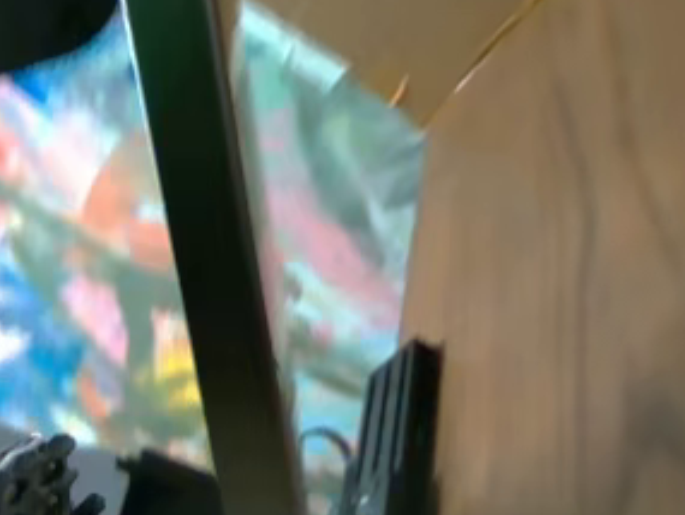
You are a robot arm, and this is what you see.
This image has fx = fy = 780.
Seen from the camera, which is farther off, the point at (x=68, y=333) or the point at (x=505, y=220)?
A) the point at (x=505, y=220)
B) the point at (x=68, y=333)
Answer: B) the point at (x=68, y=333)
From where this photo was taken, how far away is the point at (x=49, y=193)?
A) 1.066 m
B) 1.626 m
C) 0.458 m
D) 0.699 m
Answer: A) 1.066 m
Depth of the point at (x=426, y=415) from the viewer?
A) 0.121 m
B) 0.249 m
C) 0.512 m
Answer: C) 0.512 m
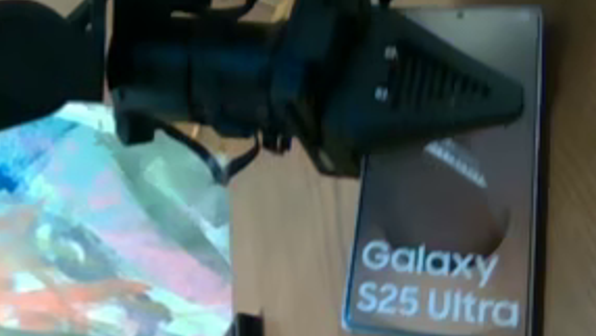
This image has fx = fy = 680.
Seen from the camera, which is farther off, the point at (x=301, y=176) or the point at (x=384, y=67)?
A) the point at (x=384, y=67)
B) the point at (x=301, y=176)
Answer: B) the point at (x=301, y=176)
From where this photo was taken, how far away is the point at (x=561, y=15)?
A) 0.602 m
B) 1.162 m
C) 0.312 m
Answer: C) 0.312 m
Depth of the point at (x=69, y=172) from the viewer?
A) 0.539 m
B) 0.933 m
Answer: B) 0.933 m
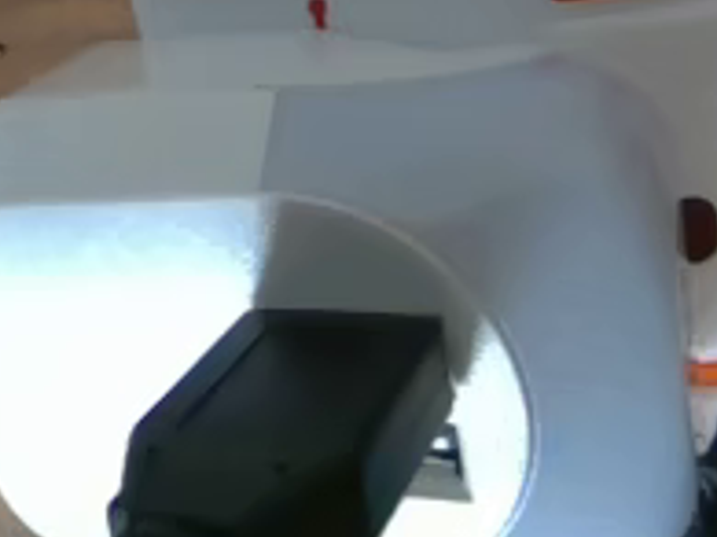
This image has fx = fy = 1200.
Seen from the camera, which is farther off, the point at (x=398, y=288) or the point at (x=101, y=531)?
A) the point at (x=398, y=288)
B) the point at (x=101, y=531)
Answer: B) the point at (x=101, y=531)
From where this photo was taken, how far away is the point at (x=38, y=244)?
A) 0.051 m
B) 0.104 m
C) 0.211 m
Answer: B) 0.104 m
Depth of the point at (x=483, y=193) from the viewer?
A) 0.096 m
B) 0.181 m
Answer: A) 0.096 m
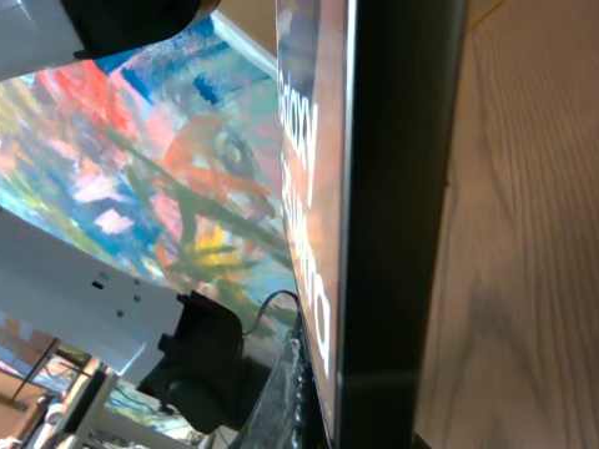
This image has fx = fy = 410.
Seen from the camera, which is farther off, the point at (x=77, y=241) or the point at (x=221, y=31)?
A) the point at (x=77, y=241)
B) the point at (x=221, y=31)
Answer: A) the point at (x=77, y=241)
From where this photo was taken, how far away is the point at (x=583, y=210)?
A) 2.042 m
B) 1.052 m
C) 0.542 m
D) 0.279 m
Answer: D) 0.279 m
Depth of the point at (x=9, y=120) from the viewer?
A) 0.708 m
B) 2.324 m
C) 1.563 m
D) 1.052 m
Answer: D) 1.052 m
